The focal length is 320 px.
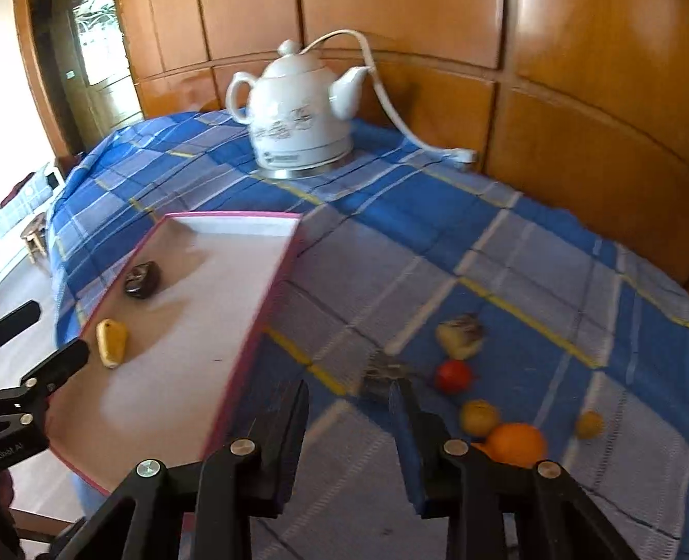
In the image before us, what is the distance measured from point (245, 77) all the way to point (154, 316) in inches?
14.30

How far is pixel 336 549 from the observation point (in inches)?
5.58

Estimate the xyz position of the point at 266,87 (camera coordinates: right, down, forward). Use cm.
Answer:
(-10.5, -26.0, 36.1)

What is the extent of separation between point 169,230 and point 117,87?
4.29 meters

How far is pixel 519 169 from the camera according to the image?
39.7 centimetres

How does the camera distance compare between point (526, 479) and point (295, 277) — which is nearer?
point (526, 479)

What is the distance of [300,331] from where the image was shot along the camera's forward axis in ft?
0.84

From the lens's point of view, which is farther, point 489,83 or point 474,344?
point 489,83

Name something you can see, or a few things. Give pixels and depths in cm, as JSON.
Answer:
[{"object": "pink-rimmed tray", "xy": [271, 292], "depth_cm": 25.6}, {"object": "dark wrinkled fruit", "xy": [142, 278], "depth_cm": 27.7}, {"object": "red fruit", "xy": [453, 374], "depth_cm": 20.6}, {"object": "white ceramic kettle", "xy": [298, 112], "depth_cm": 36.4}]

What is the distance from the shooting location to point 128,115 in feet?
9.78

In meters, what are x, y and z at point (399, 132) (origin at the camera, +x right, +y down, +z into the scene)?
(0.093, -0.256, 0.501)

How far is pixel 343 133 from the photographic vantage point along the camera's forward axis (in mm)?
418

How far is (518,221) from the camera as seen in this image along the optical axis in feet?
1.13

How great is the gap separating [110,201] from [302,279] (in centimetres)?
48.4

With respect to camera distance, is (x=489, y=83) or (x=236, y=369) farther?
(x=489, y=83)

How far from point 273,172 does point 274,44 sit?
1.188ft

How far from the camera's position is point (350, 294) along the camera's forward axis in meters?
0.28

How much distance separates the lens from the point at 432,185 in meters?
0.40
